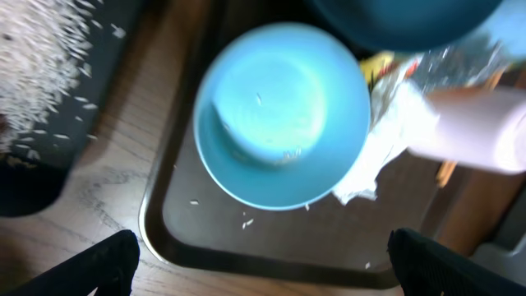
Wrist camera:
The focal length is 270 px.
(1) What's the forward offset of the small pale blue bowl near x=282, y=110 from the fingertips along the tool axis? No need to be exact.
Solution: 136 millimetres.
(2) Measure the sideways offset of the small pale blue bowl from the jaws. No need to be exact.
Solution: Right 14 millimetres.
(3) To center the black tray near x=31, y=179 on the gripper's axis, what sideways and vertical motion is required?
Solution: Left 157 millimetres, then down 25 millimetres.
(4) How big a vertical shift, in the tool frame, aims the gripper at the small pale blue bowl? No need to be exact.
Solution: Up 5 millimetres.
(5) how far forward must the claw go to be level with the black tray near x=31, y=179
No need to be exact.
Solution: 80 millimetres.
